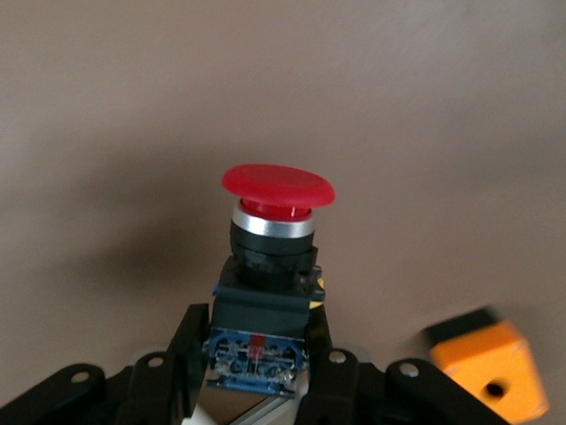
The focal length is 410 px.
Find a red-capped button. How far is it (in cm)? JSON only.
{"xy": [276, 191], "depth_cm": 12.8}
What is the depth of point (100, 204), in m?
0.40
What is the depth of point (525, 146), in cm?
37.3
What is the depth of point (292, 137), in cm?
37.9
